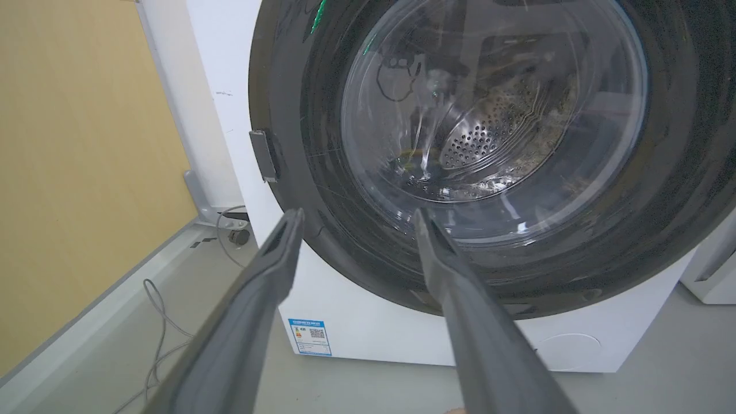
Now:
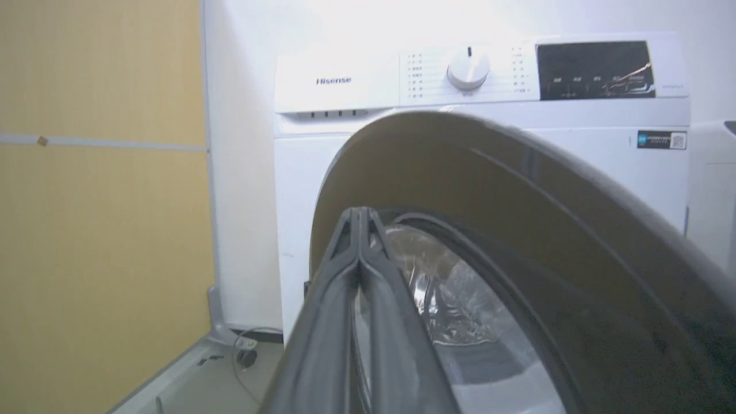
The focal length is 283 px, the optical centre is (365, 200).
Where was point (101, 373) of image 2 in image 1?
[80, 262]
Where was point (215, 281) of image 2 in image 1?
[189, 164]
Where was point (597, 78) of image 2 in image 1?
out of view
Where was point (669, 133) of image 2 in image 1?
out of view
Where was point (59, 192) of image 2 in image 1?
out of view
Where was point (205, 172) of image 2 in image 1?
[142, 29]
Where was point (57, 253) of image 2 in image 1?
out of view
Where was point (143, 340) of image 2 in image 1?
[120, 227]
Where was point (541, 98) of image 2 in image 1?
out of view
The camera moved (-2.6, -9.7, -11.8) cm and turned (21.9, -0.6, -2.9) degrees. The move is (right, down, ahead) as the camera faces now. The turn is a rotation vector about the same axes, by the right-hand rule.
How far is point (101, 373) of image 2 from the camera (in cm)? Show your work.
In image 1: (80, 262)
Lens distortion: too large to triangulate
Depth ≈ 70.0 cm
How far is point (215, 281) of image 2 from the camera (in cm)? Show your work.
In image 1: (189, 164)
Lens distortion: small
Corrected for the turn = (189, 164) rotated by (-21.9, 0.6, 2.9) degrees = (189, 265)
Disparity in x = 189 − 215 = -26 px
Pixels from centre = 189 − 365 = -176 px
Depth = (focal length × move right − pixels from centre × move ahead) / disparity = (283 × (-2.6) − (-176) × (-11.8)) / (-26) = (-735.8 − 2076.8) / (-26) = -2812.6 / (-26) = 108.2 cm
